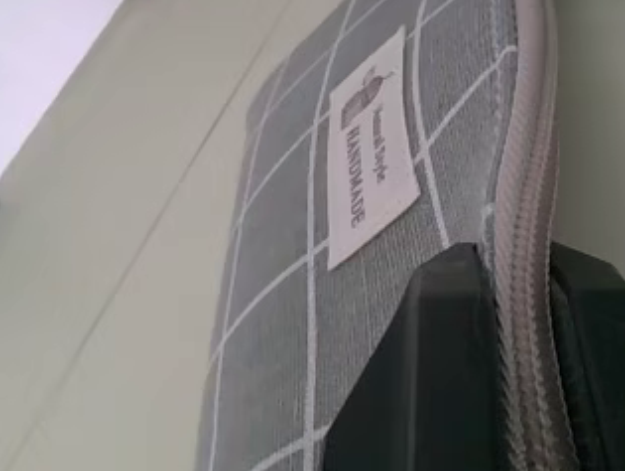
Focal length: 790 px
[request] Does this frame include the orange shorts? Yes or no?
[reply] No
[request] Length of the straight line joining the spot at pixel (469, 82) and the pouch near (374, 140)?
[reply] 2.8 cm
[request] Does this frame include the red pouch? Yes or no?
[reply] No
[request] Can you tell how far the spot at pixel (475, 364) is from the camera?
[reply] 6.7 cm
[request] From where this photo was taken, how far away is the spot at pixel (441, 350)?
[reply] 6.9 cm
